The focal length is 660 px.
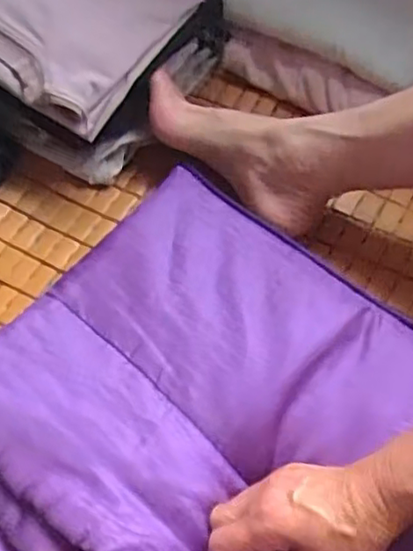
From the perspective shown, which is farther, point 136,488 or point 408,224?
point 408,224

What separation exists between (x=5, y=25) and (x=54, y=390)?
33.4 centimetres

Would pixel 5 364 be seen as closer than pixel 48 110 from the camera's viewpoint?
Yes

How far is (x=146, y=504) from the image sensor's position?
43.9 centimetres

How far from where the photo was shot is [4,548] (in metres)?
0.446

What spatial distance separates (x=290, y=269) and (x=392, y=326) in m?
0.087

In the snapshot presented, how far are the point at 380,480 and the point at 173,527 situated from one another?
142mm

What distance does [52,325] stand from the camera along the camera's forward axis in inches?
19.56

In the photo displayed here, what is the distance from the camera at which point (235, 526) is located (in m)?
0.415

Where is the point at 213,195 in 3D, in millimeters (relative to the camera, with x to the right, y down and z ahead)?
(5, -66, 553)

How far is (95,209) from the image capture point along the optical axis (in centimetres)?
63.9

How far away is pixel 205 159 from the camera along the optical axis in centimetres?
61.3

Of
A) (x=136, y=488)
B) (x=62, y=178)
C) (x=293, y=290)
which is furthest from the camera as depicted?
(x=62, y=178)

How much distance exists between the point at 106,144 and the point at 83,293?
0.187m

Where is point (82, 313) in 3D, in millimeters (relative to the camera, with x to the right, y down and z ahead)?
(-96, 29, 503)

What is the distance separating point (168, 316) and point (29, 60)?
0.862 ft

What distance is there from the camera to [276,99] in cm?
69.0

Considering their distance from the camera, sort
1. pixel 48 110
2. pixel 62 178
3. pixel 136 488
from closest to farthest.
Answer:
pixel 136 488, pixel 48 110, pixel 62 178

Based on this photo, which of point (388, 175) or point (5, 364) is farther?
point (388, 175)

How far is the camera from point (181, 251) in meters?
0.522

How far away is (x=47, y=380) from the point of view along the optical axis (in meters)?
0.474

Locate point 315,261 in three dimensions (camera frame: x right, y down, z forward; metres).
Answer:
(0.085, -0.011, 0.531)

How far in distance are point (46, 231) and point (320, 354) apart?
0.289m
